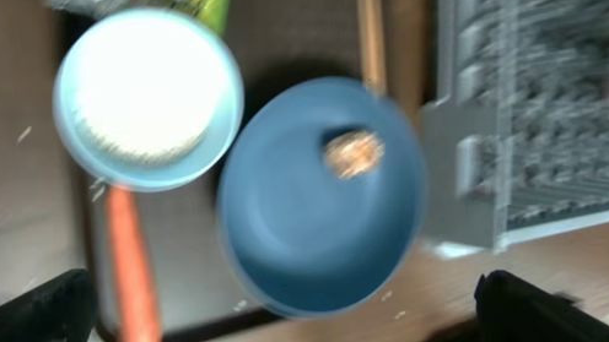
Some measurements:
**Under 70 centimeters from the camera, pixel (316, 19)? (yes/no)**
Yes

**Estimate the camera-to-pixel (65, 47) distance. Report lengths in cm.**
27.5 centimeters

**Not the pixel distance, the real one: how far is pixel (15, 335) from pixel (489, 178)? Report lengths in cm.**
39.0 centimeters

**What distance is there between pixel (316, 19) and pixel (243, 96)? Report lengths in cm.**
10.5 centimeters

